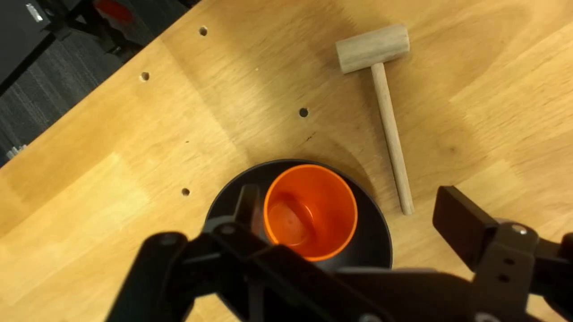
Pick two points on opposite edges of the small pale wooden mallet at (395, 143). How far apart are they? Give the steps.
Real span ≈ 17.9 cm
Edge pixels: (370, 32), (411, 213)
Span in the image = sqrt((411 - 370)^2 + (213 - 32)^2) = 186 px
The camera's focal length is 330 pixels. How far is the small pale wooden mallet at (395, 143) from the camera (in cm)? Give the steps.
Depth = focal length * real span / span in the image = 330 * 17.9 / 186 = 31.8 cm
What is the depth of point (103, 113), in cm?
37.0
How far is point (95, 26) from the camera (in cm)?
40.8
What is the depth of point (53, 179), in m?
0.39
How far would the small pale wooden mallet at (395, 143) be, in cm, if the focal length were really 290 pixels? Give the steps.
Depth = focal length * real span / span in the image = 290 * 17.9 / 186 = 27.9 cm
